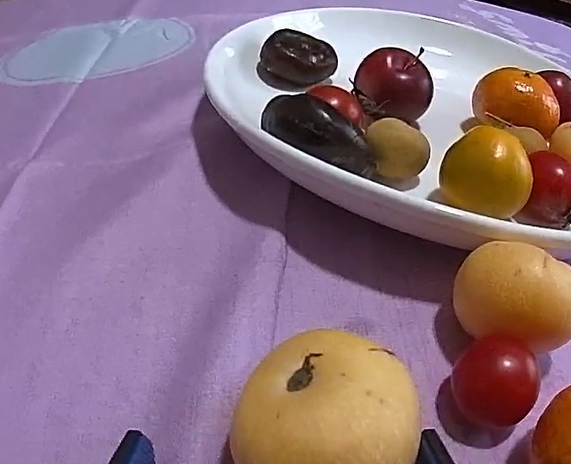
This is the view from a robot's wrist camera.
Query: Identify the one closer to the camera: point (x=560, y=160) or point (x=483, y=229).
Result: point (x=483, y=229)
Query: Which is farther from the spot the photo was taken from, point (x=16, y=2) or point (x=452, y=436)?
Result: point (x=16, y=2)
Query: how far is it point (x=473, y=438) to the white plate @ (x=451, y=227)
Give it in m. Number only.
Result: 0.067
